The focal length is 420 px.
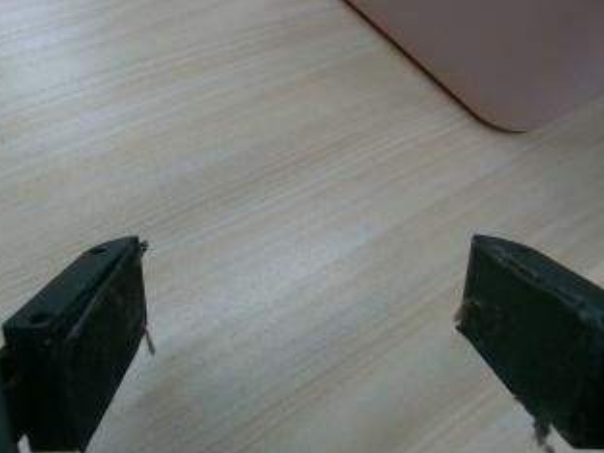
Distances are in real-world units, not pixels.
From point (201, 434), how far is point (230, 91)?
0.434 ft

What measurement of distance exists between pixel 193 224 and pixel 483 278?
9.1 cm

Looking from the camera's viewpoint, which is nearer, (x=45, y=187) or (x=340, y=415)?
(x=340, y=415)

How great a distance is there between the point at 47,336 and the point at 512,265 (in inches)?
3.19

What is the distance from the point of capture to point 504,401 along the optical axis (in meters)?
0.128

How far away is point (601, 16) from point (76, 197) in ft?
0.617

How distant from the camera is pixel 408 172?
168mm

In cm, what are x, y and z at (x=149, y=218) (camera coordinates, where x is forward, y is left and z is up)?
(13.9, 5.2, 0.3)

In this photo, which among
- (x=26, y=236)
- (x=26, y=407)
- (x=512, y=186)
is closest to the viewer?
(x=26, y=407)

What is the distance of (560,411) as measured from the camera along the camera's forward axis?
2.86 inches

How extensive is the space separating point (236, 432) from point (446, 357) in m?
0.067

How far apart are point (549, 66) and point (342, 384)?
0.464 feet

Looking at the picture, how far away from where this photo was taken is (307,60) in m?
0.195

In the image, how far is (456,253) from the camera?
152 millimetres

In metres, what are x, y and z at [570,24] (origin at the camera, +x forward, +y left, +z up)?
(0.152, -0.093, 0.071)

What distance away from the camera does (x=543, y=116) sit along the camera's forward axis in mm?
184

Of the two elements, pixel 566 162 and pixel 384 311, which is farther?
pixel 566 162

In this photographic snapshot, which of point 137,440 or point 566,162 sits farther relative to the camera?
point 566,162

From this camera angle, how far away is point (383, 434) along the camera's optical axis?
11.7cm

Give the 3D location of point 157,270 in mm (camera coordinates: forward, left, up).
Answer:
(130, 46, -14)

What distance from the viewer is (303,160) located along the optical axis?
0.535 feet

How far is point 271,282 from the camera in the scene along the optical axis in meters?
0.134

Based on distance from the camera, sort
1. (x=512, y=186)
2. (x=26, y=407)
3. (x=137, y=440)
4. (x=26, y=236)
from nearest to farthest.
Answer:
(x=26, y=407) → (x=137, y=440) → (x=26, y=236) → (x=512, y=186)
